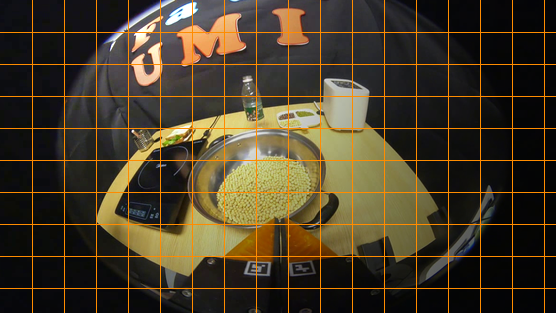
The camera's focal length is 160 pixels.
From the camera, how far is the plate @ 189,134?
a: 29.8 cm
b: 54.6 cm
b
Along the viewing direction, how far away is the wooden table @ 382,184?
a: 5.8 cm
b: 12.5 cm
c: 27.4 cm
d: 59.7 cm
c
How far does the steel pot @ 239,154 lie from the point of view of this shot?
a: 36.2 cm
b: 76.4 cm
a
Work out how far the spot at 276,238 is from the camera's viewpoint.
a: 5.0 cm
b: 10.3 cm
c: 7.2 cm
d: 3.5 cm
b
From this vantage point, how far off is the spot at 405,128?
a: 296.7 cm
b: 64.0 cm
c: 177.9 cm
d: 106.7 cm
b
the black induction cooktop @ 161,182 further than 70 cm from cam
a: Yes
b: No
b
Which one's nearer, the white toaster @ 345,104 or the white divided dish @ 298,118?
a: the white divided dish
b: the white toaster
b
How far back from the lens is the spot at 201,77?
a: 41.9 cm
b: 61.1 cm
b
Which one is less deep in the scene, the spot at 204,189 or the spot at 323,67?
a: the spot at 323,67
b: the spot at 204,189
b
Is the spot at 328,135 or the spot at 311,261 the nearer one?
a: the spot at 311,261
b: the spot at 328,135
a
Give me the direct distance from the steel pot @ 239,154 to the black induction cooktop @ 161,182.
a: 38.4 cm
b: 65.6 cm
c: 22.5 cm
c
